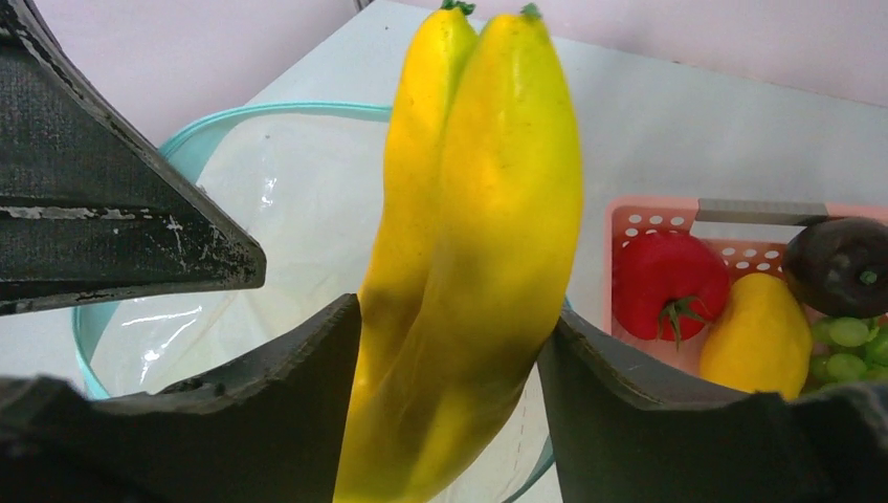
> If each half of the frame held a separate inventory, which half's inventory, left or right, would contain the red tomato at (670, 272)?
1. right
2. left
1.
> Would you be wrong to say the red tomato at (670, 272) is in neither the centre nor the left of the picture?
1. yes
2. no
2.
> Suppose a person claims the red tomato at (670, 272) is farther from the lens than the yellow banana at (420, 432). Is that person wrong or right?
1. right
2. wrong
1.
